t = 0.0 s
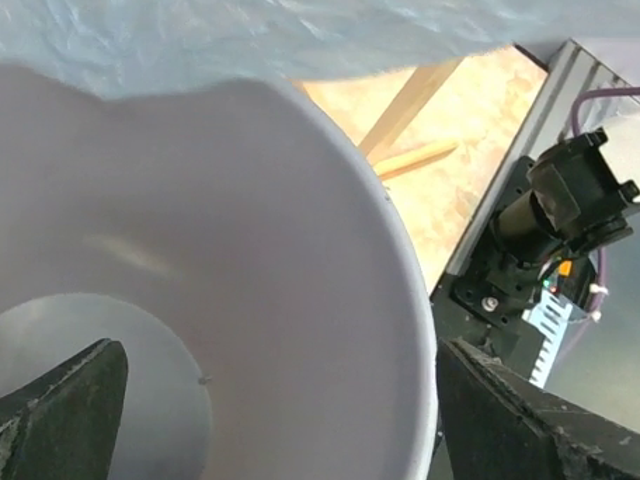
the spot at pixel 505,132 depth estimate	673 millimeters
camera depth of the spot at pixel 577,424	92 millimeters
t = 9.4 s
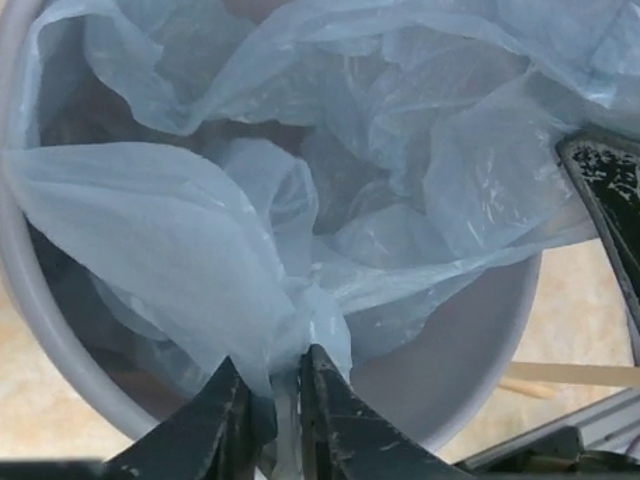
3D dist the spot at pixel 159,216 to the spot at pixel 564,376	456 millimeters
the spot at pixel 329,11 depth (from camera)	202 millimeters
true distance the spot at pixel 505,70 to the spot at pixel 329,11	60 millimeters
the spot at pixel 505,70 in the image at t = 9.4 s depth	201 millimeters
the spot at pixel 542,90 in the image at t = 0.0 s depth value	718 millimeters
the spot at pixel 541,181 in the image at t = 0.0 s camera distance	505 millimeters
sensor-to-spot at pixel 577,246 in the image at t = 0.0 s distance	511 millimeters
